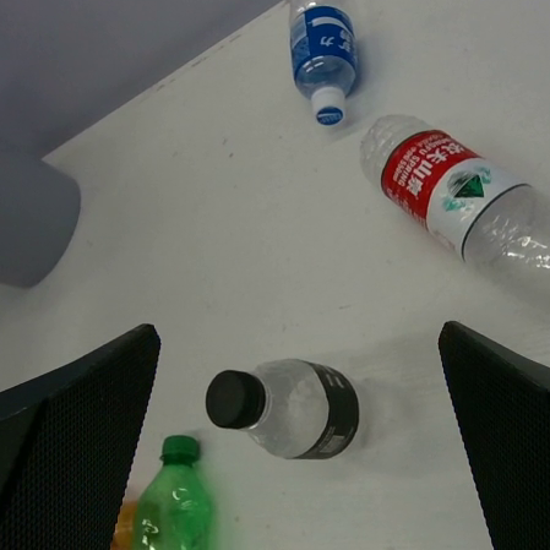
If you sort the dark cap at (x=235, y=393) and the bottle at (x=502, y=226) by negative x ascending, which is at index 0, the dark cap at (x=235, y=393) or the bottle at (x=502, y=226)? The bottle.
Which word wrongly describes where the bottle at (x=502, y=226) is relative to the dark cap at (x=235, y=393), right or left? Left.
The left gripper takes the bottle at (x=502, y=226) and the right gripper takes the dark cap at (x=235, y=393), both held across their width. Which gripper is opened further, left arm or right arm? Left arm.
